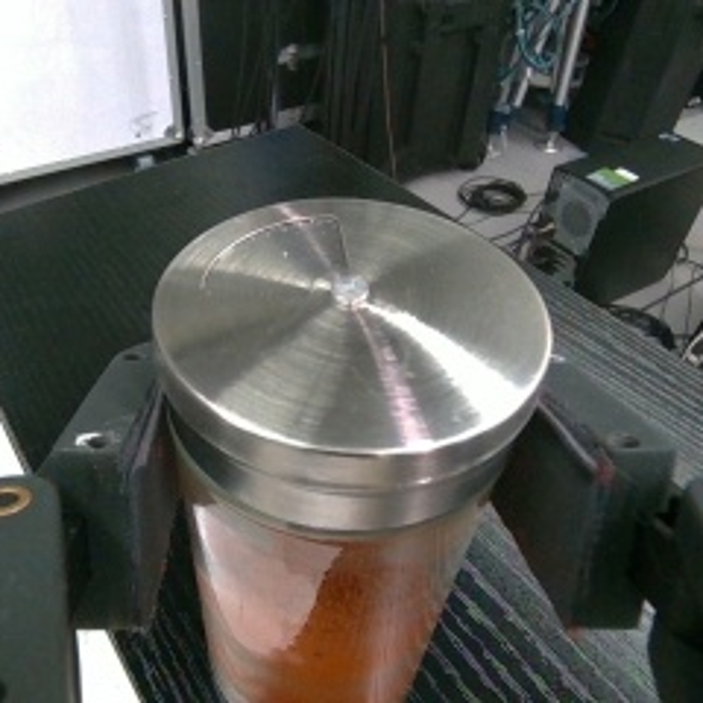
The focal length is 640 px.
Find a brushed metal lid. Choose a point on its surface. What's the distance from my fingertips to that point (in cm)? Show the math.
Where the fingertips would meet: pixel (322, 388), depth ~ 11.2 cm
Brushed metal lid: pixel (352, 332), depth ~ 6.5 cm
Ahead = object depth - fingertip depth = 6.5 - 11.2 = -4.7 cm
Right of the fingertips ~ -0.1 cm
Down from the fingertips ~ -0.8 cm
Distance = sqrt(ahead**2 + right**2 + down**2) = sqrt((-4.7)**2 + (-0.1)**2 + (-0.8)**2) = 4.8 cm
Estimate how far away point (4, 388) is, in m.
0.205
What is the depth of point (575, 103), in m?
2.229
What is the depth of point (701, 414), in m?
0.197
